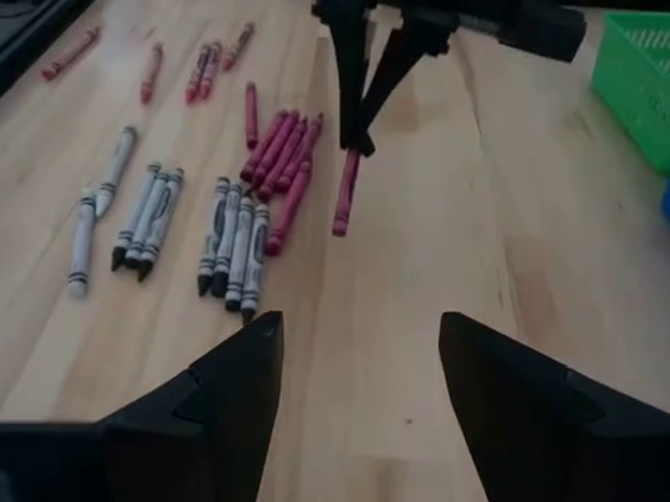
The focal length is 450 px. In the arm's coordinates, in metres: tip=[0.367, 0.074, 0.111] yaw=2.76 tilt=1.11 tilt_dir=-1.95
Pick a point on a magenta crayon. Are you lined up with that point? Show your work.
Magenta crayon: pixel (281, 229)
Where the gripper would land, going straight down: (352, 483)
Error right in the picture ≈ -0.040 m
Error up in the picture ≈ 0.140 m
Picture right, in the arm's axes = (cos(yaw), sin(yaw)) = (cos(2.76), sin(2.76)) = (-0.928, 0.372)
Picture up, in the arm's axes = (-sin(yaw), cos(yaw)) = (-0.372, -0.928)
Move = error right × picture right + error up × picture up = -0.040 × (-0.928, 0.372) + 0.140 × (-0.372, -0.928) = (-0.015, -0.145) m
Target = tip + move = (0.367, 0.074) + (-0.015, -0.145) = (0.352, -0.071) m
Length of the move = √((-0.015)² + (-0.145)²) = 0.146 m
Lined up (within 0.02 m)? 0.146 ≥ 0.02, so no
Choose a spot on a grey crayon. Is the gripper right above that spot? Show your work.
Grey crayon: pixel (129, 133)
Where the gripper would land, going straight down: (352, 483)
Error right in the picture ≈ -0.156 m
Error up in the picture ≈ 0.228 m
Picture right, in the arm's axes = (cos(yaw), sin(yaw)) = (cos(2.76), sin(2.76)) = (-0.928, 0.372)
Picture up, in the arm's axes = (-sin(yaw), cos(yaw)) = (-0.372, -0.928)
Move = error right × picture right + error up × picture up = -0.156 × (-0.928, 0.372) + 0.228 × (-0.372, -0.928) = (0.060, -0.270) m
Target = tip + move = (0.367, 0.074) + (0.060, -0.270) = (0.427, -0.196) m
Length of the move = √(0.060² + (-0.270)²) = 0.277 m
Lined up (within 0.02 m)? 0.277 ≥ 0.02, so no
